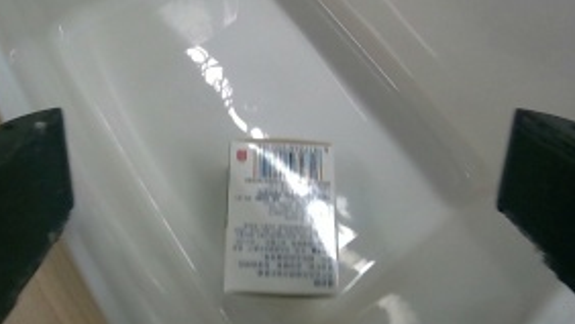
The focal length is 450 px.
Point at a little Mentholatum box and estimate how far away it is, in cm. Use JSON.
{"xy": [282, 233], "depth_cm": 17.5}
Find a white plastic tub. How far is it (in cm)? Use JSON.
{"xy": [353, 1], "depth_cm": 26.8}
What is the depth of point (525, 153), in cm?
7.9
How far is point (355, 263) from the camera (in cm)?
22.2
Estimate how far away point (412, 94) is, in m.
0.26
